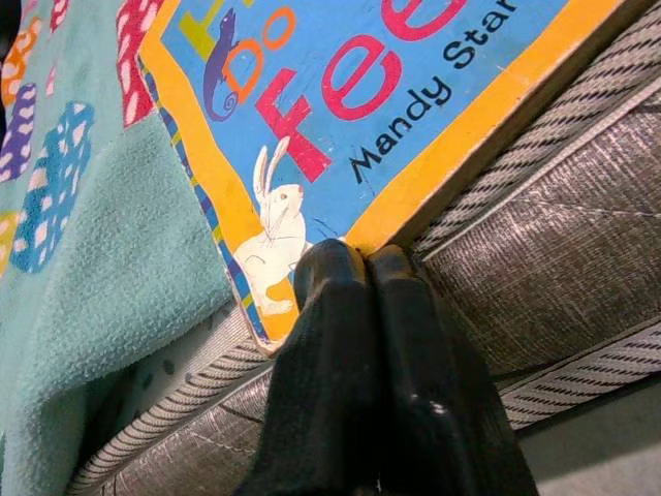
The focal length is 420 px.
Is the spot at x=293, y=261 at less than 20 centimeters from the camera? Yes
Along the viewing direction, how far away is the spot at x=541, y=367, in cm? 10.3 centimeters
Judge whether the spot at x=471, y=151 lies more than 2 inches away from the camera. Yes
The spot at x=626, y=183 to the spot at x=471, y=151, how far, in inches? 1.1 inches
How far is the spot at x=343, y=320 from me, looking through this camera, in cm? 6.6 centimeters
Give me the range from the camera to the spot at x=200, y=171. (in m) 0.151 meters
